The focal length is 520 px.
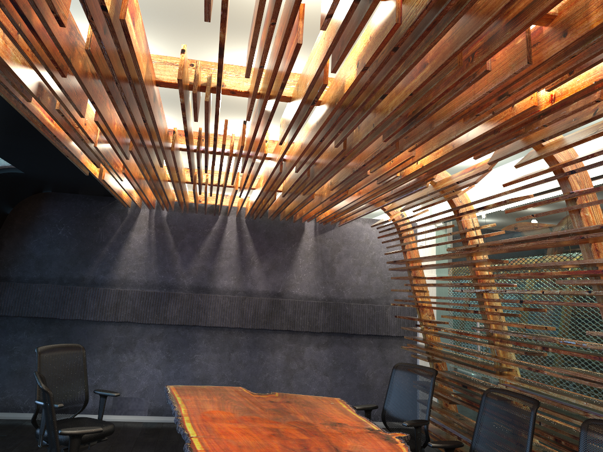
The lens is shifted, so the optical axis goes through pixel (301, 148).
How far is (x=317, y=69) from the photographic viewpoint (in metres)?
2.56

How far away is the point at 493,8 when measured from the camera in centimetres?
199

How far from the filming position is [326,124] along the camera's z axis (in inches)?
131

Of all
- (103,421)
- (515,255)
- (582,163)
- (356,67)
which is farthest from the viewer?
(515,255)

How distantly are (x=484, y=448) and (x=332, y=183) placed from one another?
264 cm

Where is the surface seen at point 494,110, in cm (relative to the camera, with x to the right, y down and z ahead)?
(112, -22, 299)

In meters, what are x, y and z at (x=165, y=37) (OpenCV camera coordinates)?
(-0.98, -0.80, 3.73)

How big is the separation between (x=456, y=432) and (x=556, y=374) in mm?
2490

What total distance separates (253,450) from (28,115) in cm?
277

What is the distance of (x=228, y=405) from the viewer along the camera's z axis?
186 inches

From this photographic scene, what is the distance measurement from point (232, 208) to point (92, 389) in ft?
10.3

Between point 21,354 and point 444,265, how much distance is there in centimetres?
582

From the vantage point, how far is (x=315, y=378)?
7671 millimetres

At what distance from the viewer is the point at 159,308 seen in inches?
296

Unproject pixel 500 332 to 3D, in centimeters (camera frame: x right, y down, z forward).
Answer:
(172, 160, 448)

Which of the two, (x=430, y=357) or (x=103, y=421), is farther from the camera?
(x=430, y=357)

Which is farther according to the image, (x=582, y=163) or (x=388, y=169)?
(x=388, y=169)

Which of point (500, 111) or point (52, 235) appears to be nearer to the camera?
point (500, 111)

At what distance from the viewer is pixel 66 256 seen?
7495 millimetres

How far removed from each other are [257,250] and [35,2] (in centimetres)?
631

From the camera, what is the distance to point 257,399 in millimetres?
5039

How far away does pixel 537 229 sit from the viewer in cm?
586

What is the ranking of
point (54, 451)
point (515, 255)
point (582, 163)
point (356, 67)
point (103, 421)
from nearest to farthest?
point (356, 67) → point (54, 451) → point (582, 163) → point (103, 421) → point (515, 255)
